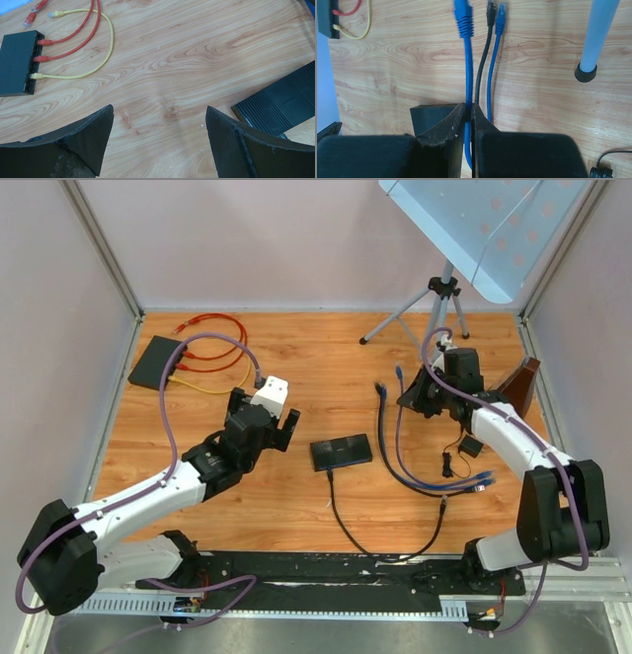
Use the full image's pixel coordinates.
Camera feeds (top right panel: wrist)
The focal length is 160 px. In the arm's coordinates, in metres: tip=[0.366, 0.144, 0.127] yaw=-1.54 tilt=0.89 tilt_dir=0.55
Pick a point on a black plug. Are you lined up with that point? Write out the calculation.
Black plug: pixel (490, 7)
Where the gripper would land if it went straight down: (508, 91)
Error right in the image ≈ -0.022 m
Error up in the image ≈ 0.119 m
Image right, in the arm's axes = (cos(yaw), sin(yaw)) = (cos(-1.54), sin(-1.54)) = (0.031, -1.000)
Image up, in the arm's axes = (-sin(yaw), cos(yaw)) = (1.000, 0.031)
Move = error right * image right + error up * image up = -0.022 * (0.031, -1.000) + 0.119 * (1.000, 0.031) = (0.118, 0.026) m
Target = tip + move = (0.366, 0.144) + (0.118, 0.026) = (0.484, 0.170) m
Distance to move = sqrt(0.118^2 + 0.026^2) = 0.121 m
Lined up (within 0.02 m)? 0.121 >= 0.02, so no
